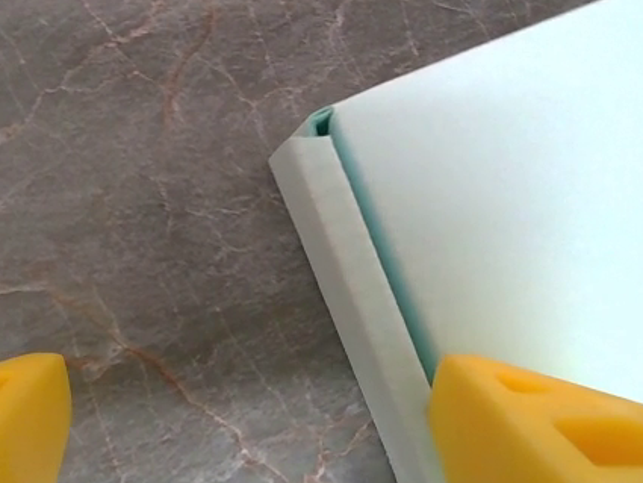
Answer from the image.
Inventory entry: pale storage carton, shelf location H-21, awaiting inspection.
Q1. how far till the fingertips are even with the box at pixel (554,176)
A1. ~2.4 centimeters

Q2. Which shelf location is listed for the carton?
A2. The listed shelf location is H-21.

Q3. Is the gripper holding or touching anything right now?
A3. It doesn't appear to be gripping anything, though its right finger overlaps the edge of the pale object in view, so I can't tell if they touch.

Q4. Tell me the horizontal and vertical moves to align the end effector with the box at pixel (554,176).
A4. right by 5.3 centimeters / up by 2.5 centimeters

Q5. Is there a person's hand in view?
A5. No, there isn't.

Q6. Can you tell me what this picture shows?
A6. A pale, whitish object with a folded-looking edge and a teal-tinted groove lies on a grey-brown marbled surface, with two yellow gripper fingers at the bottom of the view.

